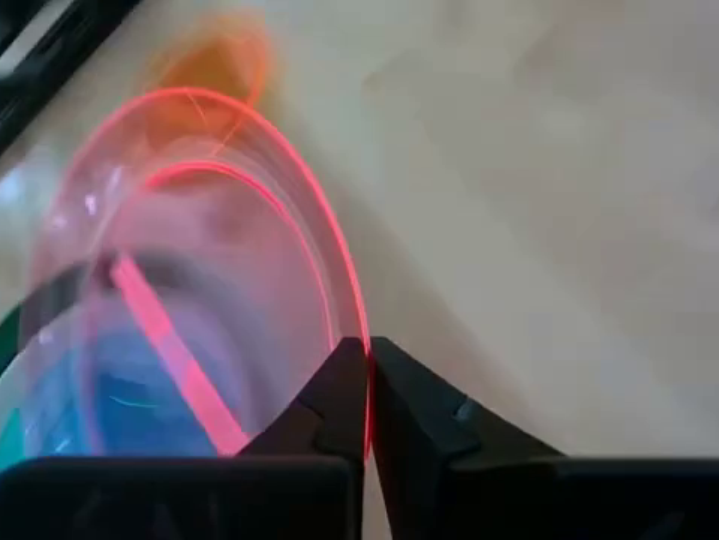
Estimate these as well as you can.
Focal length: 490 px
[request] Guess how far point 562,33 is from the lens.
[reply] Estimated at 10.2 in.
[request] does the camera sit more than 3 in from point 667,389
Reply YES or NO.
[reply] YES
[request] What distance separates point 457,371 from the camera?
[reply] 8.8 in or so.
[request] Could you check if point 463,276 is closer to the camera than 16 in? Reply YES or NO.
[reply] YES
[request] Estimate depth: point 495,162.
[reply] Its depth is about 9.9 in.
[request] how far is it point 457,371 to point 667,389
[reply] It's about 3.0 in.
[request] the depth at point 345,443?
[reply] Its depth is about 2.4 in.
